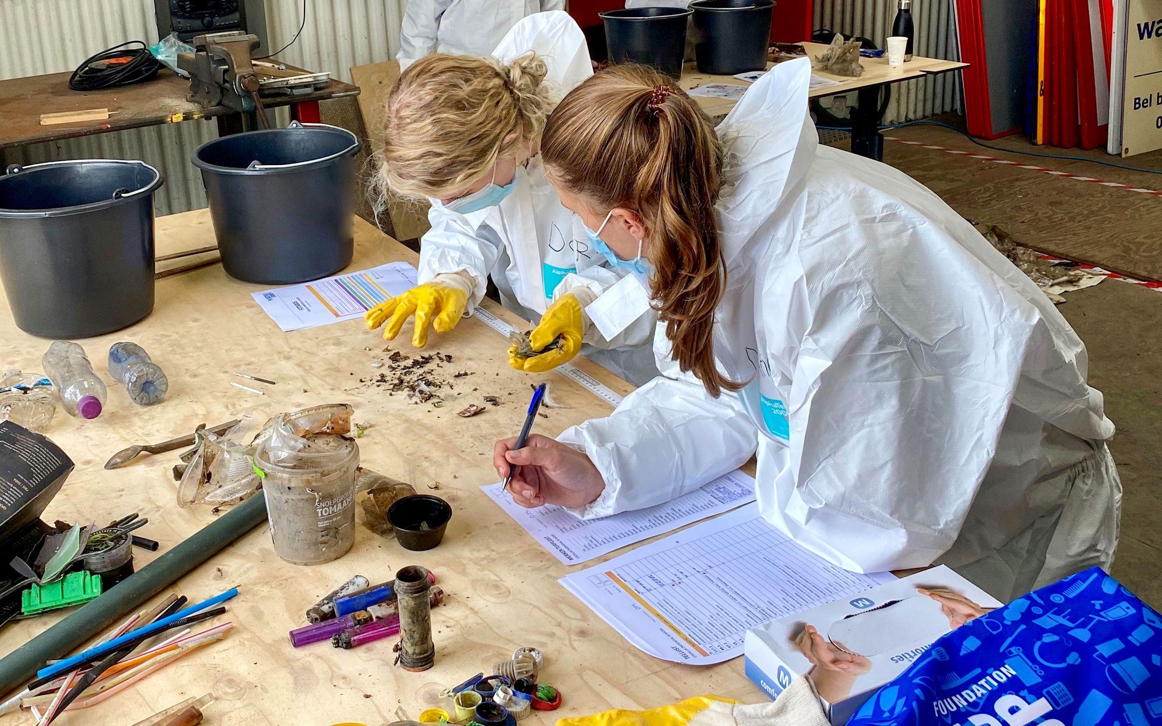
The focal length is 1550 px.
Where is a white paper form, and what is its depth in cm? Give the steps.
Pixel: (711, 586)
Opposite edges: (586, 603), (892, 575)
Span in pixels = √((892 - 586)² + (603 - 575)²) = 307 px
Real span ≈ 34.3 cm
Distance = focal length × real span / span in pixels = 1550 × 34.3 / 307 = 173.2 cm
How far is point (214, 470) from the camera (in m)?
1.90
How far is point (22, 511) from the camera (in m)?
1.71
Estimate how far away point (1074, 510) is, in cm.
195.3
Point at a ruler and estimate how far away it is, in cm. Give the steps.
Pixel: (561, 368)
Opposite edges: (473, 309), (620, 402)
Span in pixels = √((620 - 473)² + (402 - 309)²) = 174 px
Real span ≈ 24.3 cm
Distance = focal length × real span / span in pixels = 1550 × 24.3 / 174 = 216.5 cm
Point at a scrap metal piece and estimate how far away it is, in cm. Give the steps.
Pixel: (162, 446)
Opposite edges: (105, 462), (237, 423)
Span in pixels = √((237 - 105)² + (462 - 423)²) = 138 px
Real span ≈ 17.4 cm
Distance = focal length × real span / span in pixels = 1550 × 17.4 / 138 = 195.4 cm
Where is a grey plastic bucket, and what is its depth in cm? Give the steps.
Pixel: (282, 201)
Opposite edges: (277, 129), (288, 282)
Span in pixels = √((288 - 277)² + (282 - 129)²) = 153 px
Real span ≈ 23.9 cm
Distance = focal length × real span / span in pixels = 1550 × 23.9 / 153 = 242.1 cm
